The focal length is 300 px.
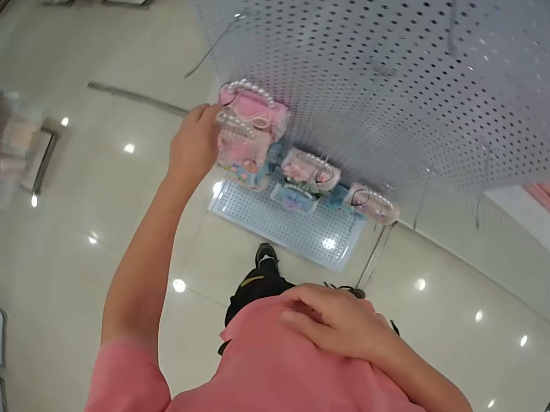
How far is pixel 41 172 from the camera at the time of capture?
1459 millimetres

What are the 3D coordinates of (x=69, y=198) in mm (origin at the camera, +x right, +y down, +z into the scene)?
(-1347, -106, 1614)

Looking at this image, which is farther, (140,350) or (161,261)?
(161,261)

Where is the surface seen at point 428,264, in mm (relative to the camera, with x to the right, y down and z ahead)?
(808, 288, 1393)

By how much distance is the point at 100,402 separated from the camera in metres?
0.185

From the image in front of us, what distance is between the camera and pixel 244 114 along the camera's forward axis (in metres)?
0.583

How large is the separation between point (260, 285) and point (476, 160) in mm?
541

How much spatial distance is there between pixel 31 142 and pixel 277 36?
1.442 meters

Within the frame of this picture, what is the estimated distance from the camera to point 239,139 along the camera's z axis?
570 millimetres

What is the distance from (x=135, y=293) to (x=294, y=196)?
0.700m

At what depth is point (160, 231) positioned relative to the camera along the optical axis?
1.200 feet

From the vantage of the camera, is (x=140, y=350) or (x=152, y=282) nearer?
(x=140, y=350)

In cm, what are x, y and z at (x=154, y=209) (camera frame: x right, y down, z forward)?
(-16.7, 0.1, 38.9)

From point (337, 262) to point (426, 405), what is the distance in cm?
91.5

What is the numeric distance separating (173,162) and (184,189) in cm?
5.6

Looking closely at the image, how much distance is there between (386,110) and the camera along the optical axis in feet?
1.428

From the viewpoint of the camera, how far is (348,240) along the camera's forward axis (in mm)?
1174

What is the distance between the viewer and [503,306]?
5.018 ft

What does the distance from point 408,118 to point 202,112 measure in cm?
32.3

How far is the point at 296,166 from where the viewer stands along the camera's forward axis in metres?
0.787
